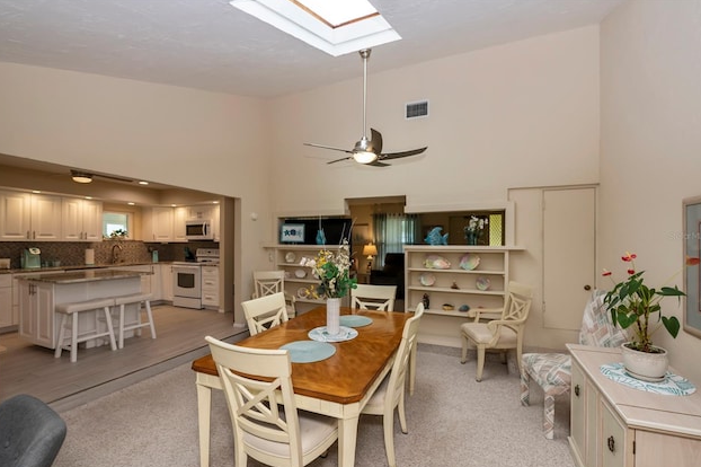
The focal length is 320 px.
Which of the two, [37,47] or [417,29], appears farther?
[417,29]

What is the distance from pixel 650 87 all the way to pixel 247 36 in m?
3.51

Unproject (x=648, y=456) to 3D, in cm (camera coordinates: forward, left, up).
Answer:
(141, -131, -98)

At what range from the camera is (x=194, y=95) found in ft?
13.8

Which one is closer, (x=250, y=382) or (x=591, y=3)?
(x=250, y=382)

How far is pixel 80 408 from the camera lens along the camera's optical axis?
275 cm

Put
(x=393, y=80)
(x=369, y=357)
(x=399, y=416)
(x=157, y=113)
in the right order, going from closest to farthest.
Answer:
(x=369, y=357)
(x=399, y=416)
(x=157, y=113)
(x=393, y=80)

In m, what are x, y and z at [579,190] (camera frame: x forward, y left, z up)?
(3.67, -2.62, 0.49)

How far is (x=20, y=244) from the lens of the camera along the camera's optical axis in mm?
5253

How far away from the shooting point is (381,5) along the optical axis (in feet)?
9.52

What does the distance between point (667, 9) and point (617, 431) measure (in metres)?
2.78

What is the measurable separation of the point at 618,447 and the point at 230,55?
174 inches

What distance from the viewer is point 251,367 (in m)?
1.42

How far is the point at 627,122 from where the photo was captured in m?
2.87

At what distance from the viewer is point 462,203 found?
413 centimetres

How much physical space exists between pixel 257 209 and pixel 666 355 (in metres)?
4.95

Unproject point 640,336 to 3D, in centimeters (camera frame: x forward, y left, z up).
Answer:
(181, -164, -58)

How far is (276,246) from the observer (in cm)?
525

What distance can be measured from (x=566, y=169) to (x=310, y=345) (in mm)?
3479

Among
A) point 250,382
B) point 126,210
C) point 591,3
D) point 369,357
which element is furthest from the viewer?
point 126,210

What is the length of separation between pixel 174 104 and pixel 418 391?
4321mm

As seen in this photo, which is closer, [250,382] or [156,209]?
[250,382]

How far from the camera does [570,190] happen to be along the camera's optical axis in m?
3.70
